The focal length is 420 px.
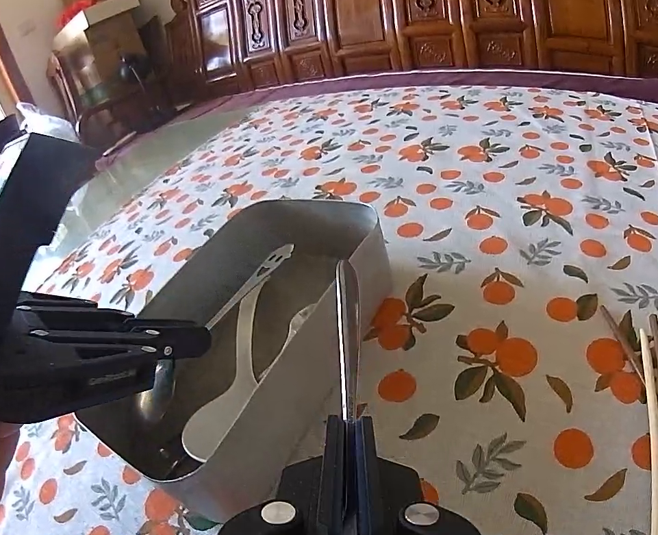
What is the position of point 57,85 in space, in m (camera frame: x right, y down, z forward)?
(-1.379, -0.982, 1.687)

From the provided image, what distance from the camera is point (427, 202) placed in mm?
360

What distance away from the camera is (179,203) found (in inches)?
20.99

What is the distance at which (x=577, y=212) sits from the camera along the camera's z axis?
29.7 centimetres

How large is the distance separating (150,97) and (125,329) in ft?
6.285

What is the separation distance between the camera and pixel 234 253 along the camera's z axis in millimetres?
318

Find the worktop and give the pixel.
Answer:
(522,247)

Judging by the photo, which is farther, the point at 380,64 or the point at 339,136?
the point at 380,64

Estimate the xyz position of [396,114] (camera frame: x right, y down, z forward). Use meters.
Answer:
(0.093, -0.218, 0.566)

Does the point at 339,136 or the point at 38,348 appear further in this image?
the point at 339,136

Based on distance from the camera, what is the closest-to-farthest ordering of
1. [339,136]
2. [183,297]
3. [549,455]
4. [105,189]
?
[549,455], [183,297], [339,136], [105,189]

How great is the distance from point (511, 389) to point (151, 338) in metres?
0.185

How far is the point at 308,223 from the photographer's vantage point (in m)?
0.315

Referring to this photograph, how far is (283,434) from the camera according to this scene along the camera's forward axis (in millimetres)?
195

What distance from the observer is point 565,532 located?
0.132 m

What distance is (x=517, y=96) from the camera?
0.536 m

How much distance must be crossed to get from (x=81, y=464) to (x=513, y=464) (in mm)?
274

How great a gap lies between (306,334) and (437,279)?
0.386 ft
